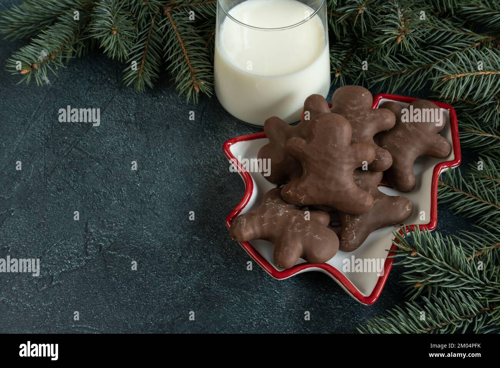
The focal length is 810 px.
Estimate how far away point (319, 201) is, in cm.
57.3
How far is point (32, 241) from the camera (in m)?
0.63
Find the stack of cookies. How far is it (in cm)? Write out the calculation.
Pixel: (339, 173)
Endpoints: (237, 240), (430, 102)
Span in the image = √((430 − 237)² + (240 − 102)²) = 237 px
True span ≈ 17.0 cm
Depth = focal length × true span ÷ span in the image = 810 × 17.0 ÷ 237 = 58.1 cm
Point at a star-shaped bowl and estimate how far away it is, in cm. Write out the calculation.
Pixel: (377, 240)
Endpoints: (227, 226), (437, 198)
Span in the image = √((437 − 227)² + (226 − 198)²) = 212 px
True span ≈ 15.4 cm
Depth = focal length × true span ÷ span in the image = 810 × 15.4 ÷ 212 = 58.8 cm
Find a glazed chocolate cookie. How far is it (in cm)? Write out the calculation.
Pixel: (288, 231)
Endpoints: (239, 216), (338, 246)
Span in the image = √((338 − 239)² + (246 − 216)²) = 103 px
True span ≈ 7.2 cm
Depth = focal length × true span ÷ span in the image = 810 × 7.2 ÷ 103 = 56.6 cm
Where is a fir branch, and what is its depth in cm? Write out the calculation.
Pixel: (437, 315)
Endpoints: (357, 328), (499, 309)
Span in the image = √((499 − 357)² + (328 − 309)²) = 143 px
True span ≈ 10.0 cm
Depth = focal length × true span ÷ span in the image = 810 × 10.0 ÷ 143 = 56.6 cm
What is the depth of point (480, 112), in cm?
63.4
